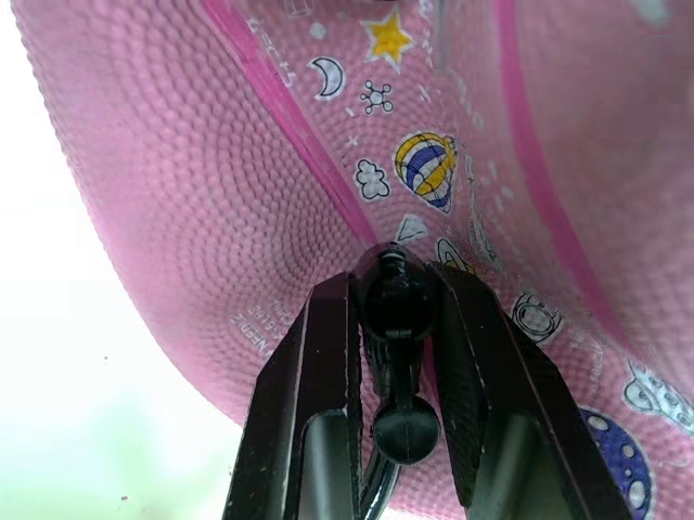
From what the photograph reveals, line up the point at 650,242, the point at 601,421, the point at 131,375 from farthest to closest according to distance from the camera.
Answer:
1. the point at 131,375
2. the point at 601,421
3. the point at 650,242

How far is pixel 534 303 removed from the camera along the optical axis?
0.286 ft

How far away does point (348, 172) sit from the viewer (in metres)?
0.096

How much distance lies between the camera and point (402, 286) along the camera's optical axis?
8.5cm

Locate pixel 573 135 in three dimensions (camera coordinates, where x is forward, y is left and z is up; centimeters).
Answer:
(6.7, -3.6, 1.9)

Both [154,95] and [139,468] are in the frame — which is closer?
[154,95]

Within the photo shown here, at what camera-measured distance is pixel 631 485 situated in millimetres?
80

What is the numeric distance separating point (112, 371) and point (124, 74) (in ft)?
0.256

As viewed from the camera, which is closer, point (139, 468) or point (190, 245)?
point (190, 245)

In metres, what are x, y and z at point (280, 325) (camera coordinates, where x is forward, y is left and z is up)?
(0.100, 0.015, -0.016)

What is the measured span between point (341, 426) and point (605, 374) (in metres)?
0.055

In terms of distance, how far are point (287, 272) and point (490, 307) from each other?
44mm

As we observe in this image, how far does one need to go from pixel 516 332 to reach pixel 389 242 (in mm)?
34

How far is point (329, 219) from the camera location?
9.8 cm

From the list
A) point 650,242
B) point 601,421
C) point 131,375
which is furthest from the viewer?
point 131,375

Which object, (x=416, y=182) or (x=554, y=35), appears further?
(x=416, y=182)

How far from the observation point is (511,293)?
0.091 meters

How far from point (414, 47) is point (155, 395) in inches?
4.13

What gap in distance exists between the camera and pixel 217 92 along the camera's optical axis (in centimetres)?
7.1

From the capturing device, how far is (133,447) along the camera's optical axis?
11.4cm

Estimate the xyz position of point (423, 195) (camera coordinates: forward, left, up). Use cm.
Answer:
(9.8, -1.8, 1.4)

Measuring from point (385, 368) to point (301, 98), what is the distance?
0.184 feet

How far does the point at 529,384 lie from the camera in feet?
0.202
